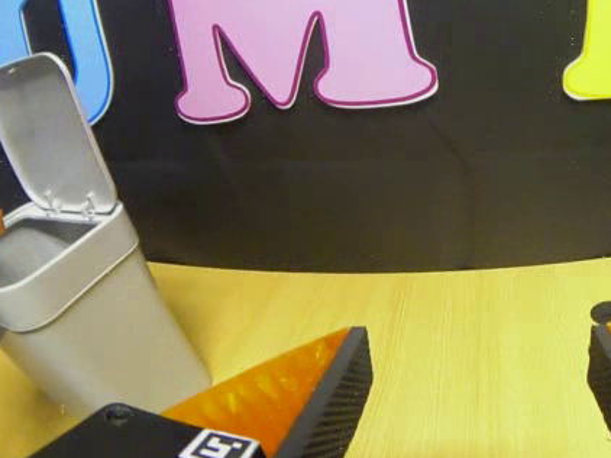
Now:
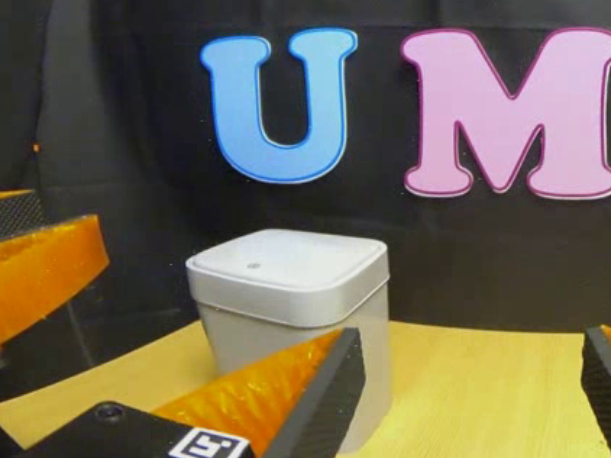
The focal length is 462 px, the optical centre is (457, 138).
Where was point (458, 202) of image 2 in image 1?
[242, 126]
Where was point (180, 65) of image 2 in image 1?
out of view
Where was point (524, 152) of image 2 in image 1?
[304, 52]
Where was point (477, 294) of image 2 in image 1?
[300, 236]
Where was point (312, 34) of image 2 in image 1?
out of view
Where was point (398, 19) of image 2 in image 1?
out of view
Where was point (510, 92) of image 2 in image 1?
out of view
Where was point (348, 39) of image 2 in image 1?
out of view
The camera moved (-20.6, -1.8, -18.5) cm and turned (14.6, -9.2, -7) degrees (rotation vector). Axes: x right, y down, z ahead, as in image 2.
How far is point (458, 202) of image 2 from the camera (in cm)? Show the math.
Same point in image 1: (242, 126)
Lens distortion: too large to triangulate
Depth ≈ 79.6 cm
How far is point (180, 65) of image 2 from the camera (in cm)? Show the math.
Same point in image 1: out of view, so can't triangulate
Depth ≈ 79.5 cm
